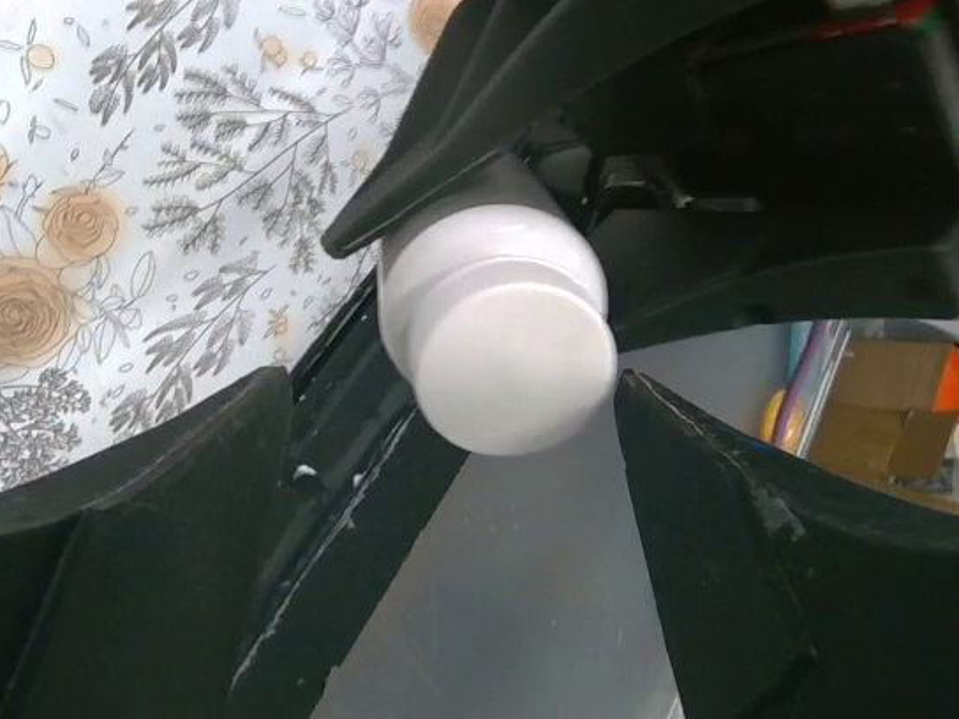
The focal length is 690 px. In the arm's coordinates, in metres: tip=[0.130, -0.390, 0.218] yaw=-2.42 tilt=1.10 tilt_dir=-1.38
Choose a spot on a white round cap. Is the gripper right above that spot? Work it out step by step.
White round cap: at (513, 356)
Where the gripper would land: (452, 385)
Error right in the image: about -0.008 m (measured in the arm's xy plane; from this camera angle, the point appears right of the landing spot)
Error up in the image: about 0.008 m
Image right, in the arm's axes = (cos(yaw), sin(yaw)) = (cos(-2.42), sin(-2.42)) = (-0.751, -0.661)
Image up, in the arm's axes = (-sin(yaw), cos(yaw)) = (0.661, -0.751)
Move = error right * image right + error up * image up = -0.008 * (-0.751, -0.661) + 0.008 * (0.661, -0.751) = (0.011, -0.001) m
Goal = tip + move = (0.130, -0.390) + (0.011, -0.001) = (0.141, -0.391) m
Length of the move = sqrt(0.011^2 + (-0.001)^2) = 0.011 m
Lined up (within 0.02 m)? 0.011 < 0.02, so yes
